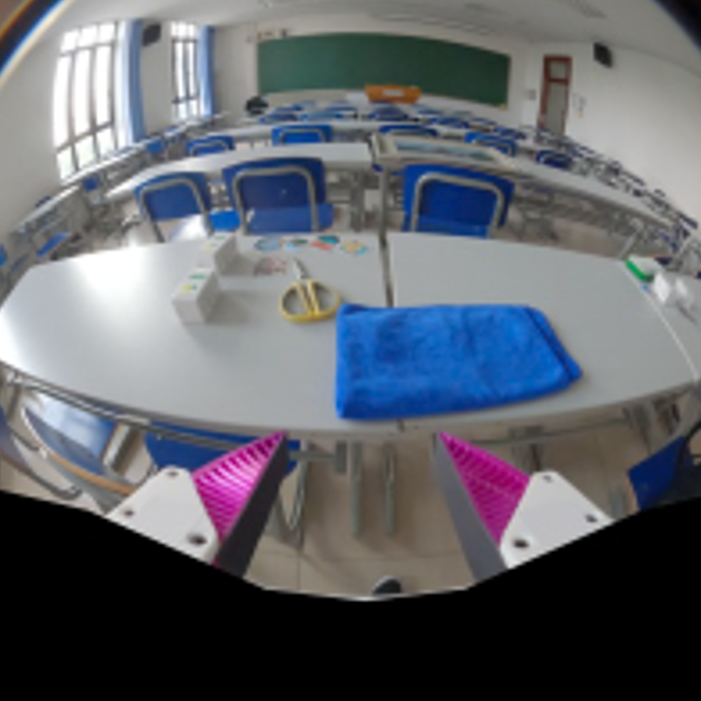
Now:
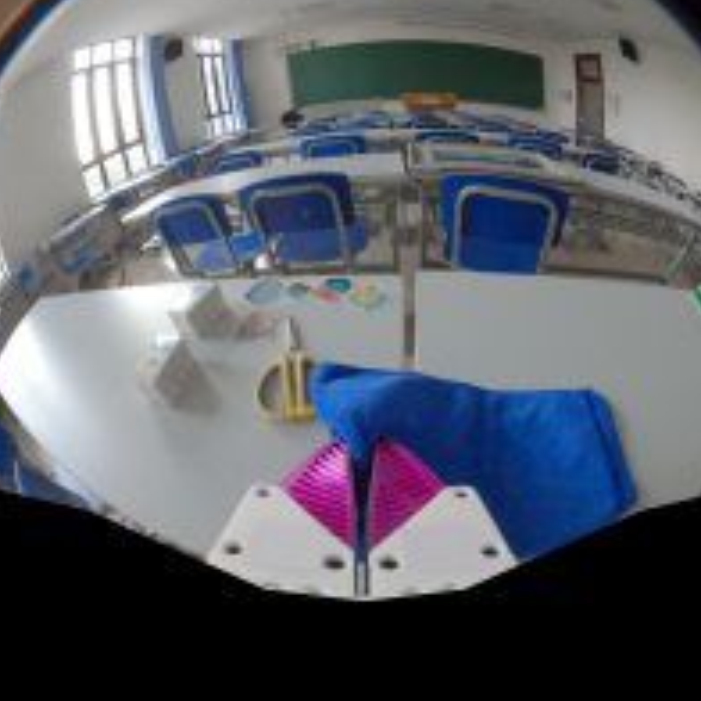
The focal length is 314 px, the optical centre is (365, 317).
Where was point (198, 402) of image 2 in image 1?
[230, 317]
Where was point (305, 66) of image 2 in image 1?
[274, 54]
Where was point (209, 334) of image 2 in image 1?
[228, 272]
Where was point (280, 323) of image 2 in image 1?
[288, 263]
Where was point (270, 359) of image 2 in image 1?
[286, 284]
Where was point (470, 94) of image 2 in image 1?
[433, 89]
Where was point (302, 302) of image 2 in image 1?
[302, 250]
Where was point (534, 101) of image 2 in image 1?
[497, 98]
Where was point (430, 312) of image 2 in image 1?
[401, 258]
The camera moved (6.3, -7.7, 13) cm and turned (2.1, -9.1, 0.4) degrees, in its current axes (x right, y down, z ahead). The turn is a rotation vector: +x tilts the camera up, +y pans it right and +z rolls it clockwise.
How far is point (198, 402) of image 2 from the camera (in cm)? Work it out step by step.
Match in image 1: (230, 317)
Lens distortion: too large to triangulate
Estimated depth: about 29.9 cm
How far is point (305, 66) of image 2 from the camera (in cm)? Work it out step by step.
Match in image 1: (274, 54)
Lens distortion: too large to triangulate
Estimated depth: about 496.0 cm
